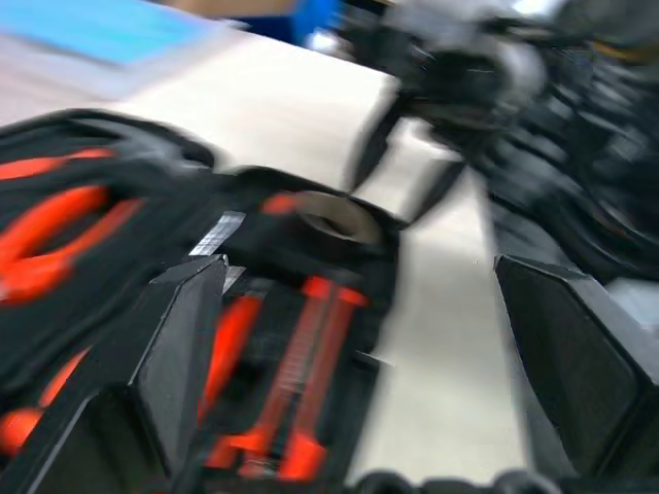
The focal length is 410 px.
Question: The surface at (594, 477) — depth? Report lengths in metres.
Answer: 0.066 metres

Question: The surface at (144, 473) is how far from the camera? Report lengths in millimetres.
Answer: 66 millimetres

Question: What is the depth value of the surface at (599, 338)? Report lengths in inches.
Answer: 2.6 inches

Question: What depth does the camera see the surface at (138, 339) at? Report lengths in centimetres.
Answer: 6.4 centimetres

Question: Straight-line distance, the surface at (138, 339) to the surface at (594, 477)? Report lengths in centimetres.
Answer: 7.8 centimetres

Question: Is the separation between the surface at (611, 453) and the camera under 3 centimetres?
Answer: no

